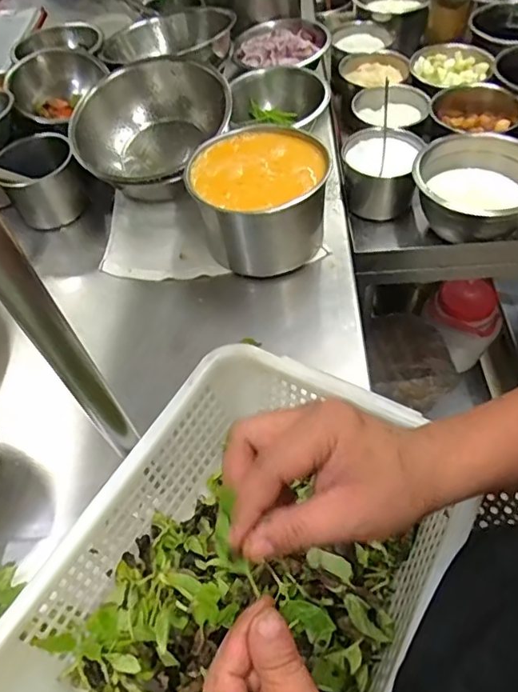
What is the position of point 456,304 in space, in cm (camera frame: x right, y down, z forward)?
(42.7, -9.0, 115.6)

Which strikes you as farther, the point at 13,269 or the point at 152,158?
the point at 152,158

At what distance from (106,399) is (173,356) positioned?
237 mm

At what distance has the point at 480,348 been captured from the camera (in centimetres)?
118.0

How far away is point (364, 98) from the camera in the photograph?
863mm

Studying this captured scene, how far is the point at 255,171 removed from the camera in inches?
25.77

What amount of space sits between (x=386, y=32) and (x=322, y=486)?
3.222 ft

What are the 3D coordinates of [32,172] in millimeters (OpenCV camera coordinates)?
(-336, -257, 792)

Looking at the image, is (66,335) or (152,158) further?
(152,158)

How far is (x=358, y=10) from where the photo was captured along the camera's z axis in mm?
1035

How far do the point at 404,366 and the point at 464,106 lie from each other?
47.7 cm

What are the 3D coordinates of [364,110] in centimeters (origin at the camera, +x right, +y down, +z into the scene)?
(17.4, -38.6, 87.4)

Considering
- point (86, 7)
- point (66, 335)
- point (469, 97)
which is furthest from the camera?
point (86, 7)

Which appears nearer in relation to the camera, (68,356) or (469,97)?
(68,356)

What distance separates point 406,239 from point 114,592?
2.020 ft

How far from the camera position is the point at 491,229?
694 mm

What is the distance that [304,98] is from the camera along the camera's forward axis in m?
0.83

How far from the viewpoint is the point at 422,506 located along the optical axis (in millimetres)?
288

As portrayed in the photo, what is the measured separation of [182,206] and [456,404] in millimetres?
867

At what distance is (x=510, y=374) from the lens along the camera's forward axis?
4.337 feet

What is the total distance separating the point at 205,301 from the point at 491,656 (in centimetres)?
51.7

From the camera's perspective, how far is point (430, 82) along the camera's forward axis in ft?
2.88

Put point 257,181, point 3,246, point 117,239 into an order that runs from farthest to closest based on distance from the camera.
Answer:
point 117,239 → point 257,181 → point 3,246
